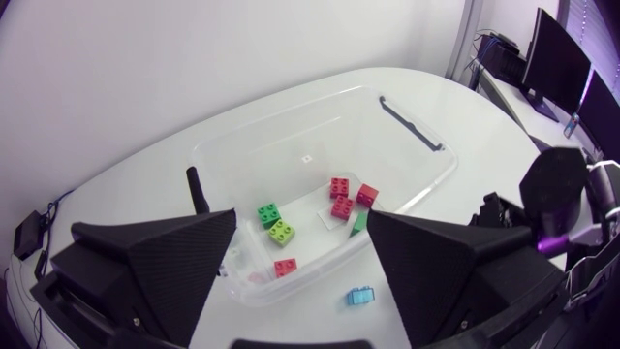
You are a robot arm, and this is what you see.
**Question:** Report the depth value at the surface at [268, 321]. Answer in cm. Return JSON.
**Answer:** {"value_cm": 25.1}

**Question:** Of the surface at [377, 73] and the surface at [425, 114], which is a longer way from the camera? Return JSON.
**Answer:** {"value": "surface at [377, 73]"}

**Question:** Give me the depth of the surface at [233, 18]. Answer in cm. Return JSON.
**Answer:** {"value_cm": 42.4}

